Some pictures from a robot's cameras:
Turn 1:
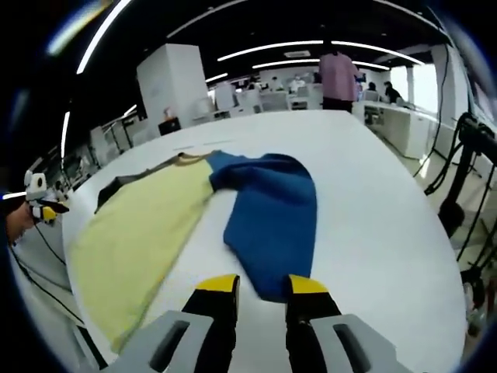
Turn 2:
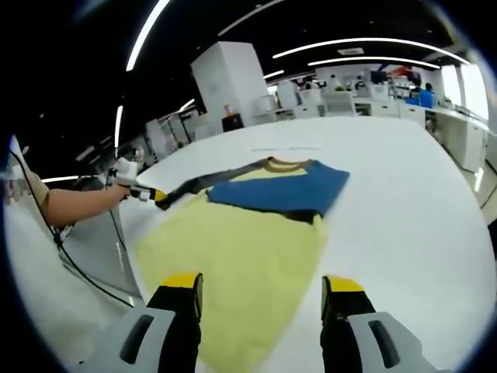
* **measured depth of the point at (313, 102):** 201 centimeters
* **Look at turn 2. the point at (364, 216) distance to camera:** 20 centimeters
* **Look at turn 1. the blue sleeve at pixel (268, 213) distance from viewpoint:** 17 centimeters
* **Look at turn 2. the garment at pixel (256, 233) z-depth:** 24 centimeters
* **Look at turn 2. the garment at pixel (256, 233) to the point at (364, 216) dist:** 16 centimeters
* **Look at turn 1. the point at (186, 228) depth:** 17 centimeters
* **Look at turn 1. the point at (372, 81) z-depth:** 231 centimeters
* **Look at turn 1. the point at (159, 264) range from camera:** 14 centimeters
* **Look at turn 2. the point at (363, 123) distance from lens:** 59 centimeters
